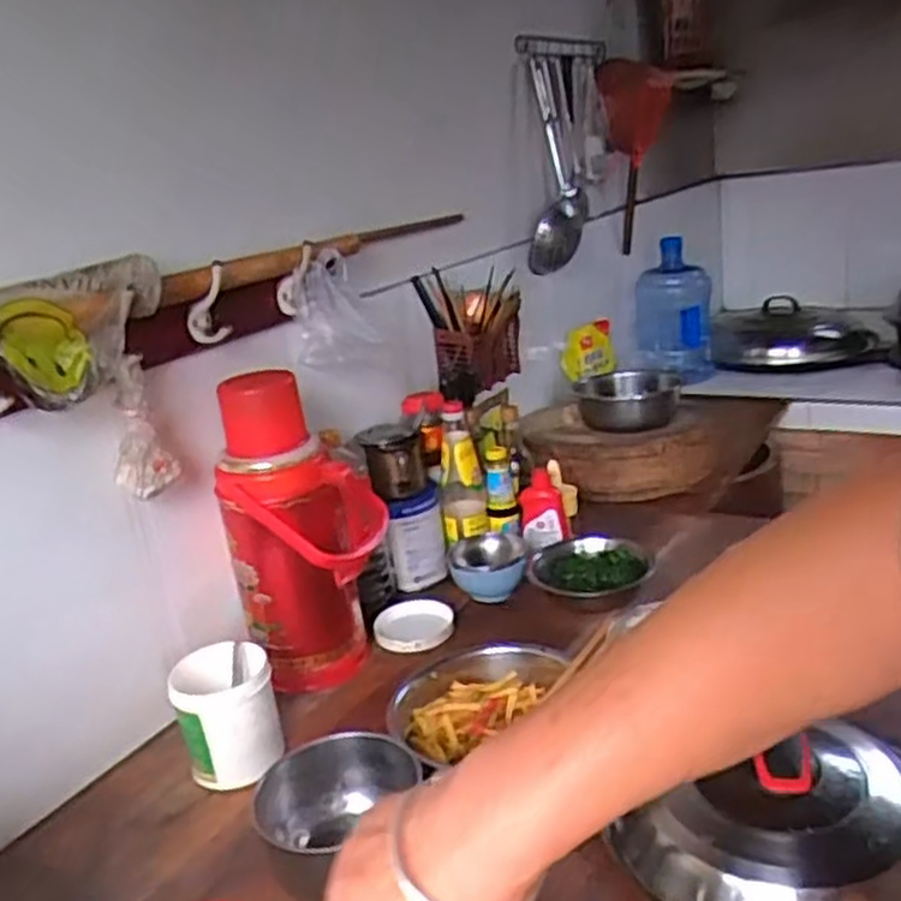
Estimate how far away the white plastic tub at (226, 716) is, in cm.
104.8
